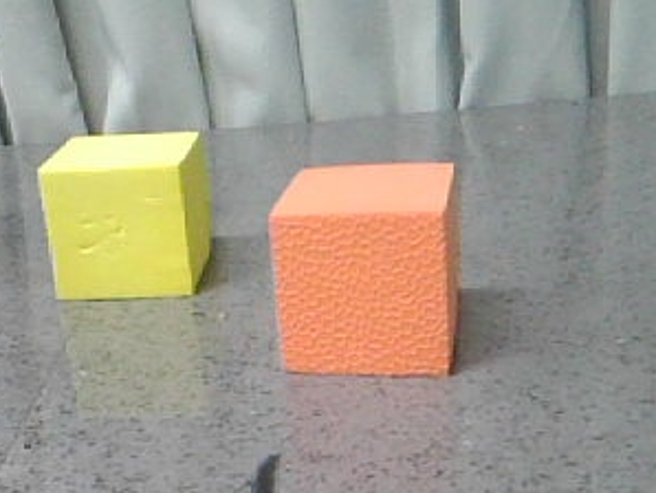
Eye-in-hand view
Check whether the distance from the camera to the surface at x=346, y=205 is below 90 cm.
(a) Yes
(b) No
a
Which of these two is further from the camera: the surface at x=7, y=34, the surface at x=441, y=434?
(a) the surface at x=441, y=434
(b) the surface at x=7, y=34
b
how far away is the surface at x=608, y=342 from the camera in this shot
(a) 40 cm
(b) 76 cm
a
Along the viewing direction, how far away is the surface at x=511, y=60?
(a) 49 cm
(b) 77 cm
b
